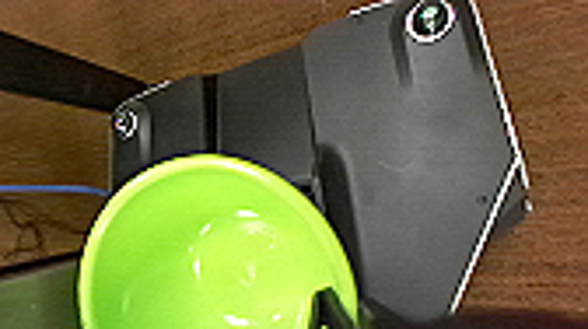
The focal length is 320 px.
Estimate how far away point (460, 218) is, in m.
0.353
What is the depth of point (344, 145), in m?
0.421
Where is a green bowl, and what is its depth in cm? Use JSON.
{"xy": [211, 250], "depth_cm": 16.5}
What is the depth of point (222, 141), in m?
0.554
